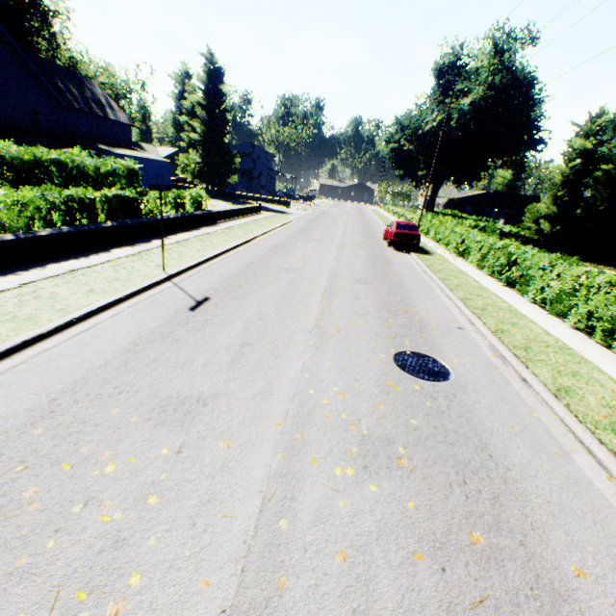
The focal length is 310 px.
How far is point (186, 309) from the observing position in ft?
23.3

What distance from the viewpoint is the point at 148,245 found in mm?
11633

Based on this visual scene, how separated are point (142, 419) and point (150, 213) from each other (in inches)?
498

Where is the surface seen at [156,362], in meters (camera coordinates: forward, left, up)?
(5.04, 2.48, -0.89)

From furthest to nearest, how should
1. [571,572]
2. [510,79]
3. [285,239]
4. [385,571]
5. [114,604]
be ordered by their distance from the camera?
[510,79] > [285,239] > [571,572] > [385,571] > [114,604]

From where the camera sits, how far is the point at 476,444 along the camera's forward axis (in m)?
4.29

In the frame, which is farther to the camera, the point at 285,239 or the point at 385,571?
the point at 285,239

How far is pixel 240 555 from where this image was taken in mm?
2629

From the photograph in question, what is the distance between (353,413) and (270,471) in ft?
5.11

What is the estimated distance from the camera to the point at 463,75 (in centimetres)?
3762

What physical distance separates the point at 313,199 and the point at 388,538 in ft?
226

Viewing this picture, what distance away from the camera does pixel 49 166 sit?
13109 millimetres

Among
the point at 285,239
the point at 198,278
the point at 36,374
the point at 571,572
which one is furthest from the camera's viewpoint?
the point at 285,239

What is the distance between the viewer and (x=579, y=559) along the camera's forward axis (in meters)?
3.00

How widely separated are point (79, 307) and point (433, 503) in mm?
6981

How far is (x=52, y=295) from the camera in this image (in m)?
6.55

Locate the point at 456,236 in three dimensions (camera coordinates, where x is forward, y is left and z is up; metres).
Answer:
(20.70, -10.00, 4.82)

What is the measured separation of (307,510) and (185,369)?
293 centimetres

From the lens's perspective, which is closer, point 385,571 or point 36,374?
point 385,571

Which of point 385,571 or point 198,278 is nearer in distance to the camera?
point 385,571

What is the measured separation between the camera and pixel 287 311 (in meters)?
7.77

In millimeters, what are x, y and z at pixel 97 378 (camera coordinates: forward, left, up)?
(4480, 3059, -1029)

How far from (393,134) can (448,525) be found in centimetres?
5406
